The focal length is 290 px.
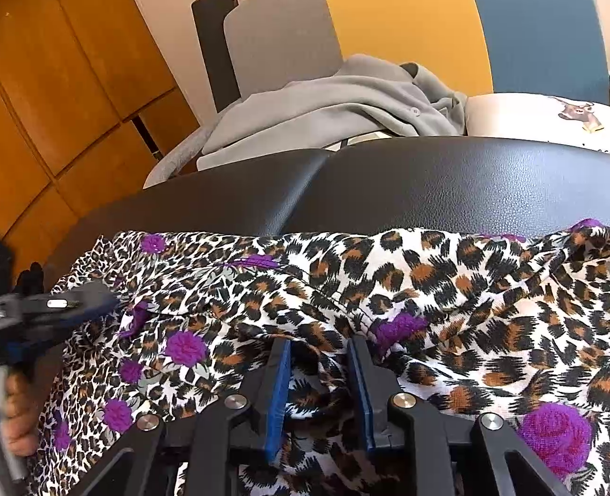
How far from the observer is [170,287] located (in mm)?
195

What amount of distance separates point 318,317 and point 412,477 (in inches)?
3.30

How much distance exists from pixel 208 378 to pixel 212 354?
13 millimetres

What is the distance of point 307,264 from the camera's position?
0.527 ft

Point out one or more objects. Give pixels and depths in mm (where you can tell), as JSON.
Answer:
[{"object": "grey garment", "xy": [332, 113], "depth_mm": 529}, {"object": "white printed cushion", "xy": [554, 127]}]

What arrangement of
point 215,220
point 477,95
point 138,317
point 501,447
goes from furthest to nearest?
point 477,95 > point 215,220 > point 138,317 > point 501,447

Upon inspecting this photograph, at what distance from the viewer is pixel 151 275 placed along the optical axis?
0.22 m

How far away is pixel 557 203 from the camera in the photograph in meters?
0.14

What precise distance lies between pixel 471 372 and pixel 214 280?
15.4 centimetres

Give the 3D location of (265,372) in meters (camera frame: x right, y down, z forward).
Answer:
(-0.014, 0.042, 0.092)

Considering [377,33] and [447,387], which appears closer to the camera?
[447,387]

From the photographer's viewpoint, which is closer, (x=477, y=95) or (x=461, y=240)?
(x=461, y=240)

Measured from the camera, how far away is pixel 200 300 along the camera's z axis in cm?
17.2

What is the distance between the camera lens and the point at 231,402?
0.07 metres

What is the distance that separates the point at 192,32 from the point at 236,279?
1297mm

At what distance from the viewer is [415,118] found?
50.2cm

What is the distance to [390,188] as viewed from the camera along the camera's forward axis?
0.22 meters

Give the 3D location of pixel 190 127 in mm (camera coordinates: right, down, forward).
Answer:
(-559, -591, 1251)
